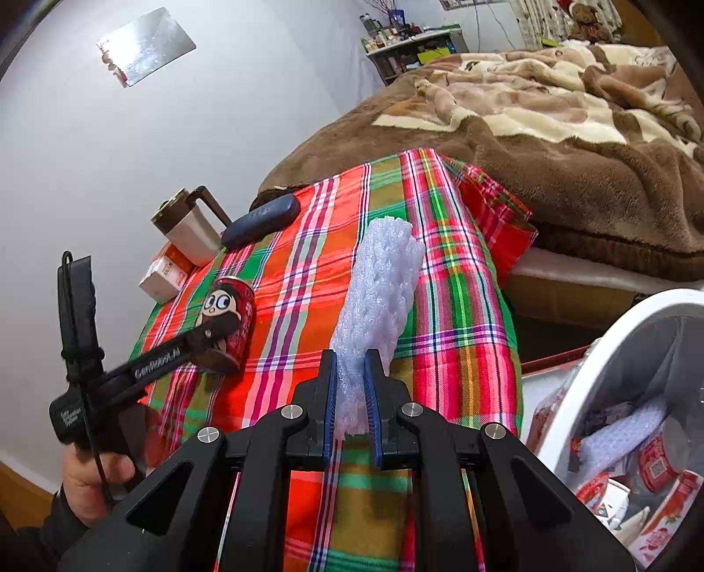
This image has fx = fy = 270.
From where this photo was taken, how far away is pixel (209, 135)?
roughly 0.940 meters
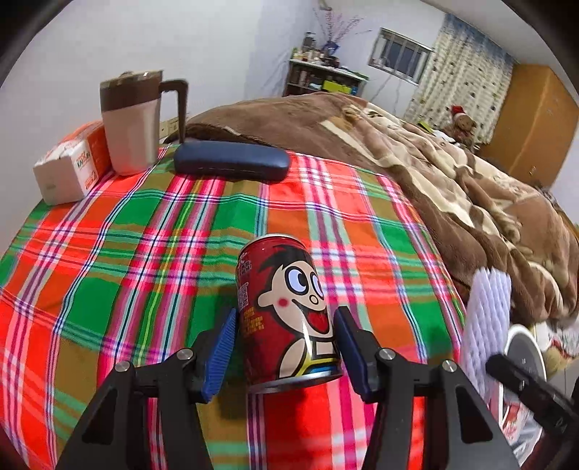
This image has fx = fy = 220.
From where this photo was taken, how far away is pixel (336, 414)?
roughly 0.114 meters
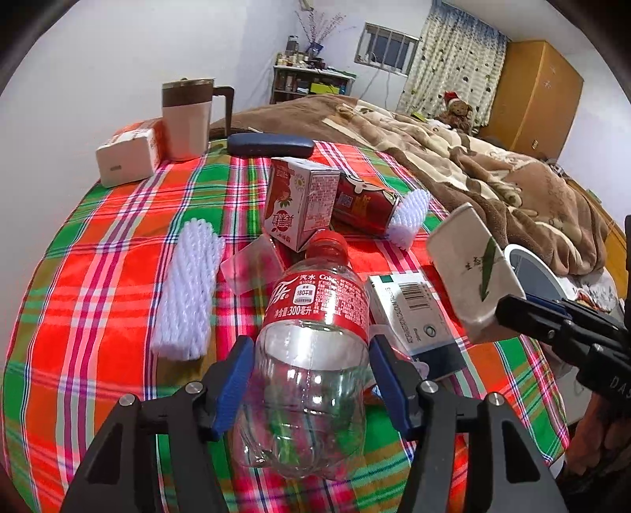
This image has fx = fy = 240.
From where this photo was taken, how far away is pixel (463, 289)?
roughly 0.138 meters
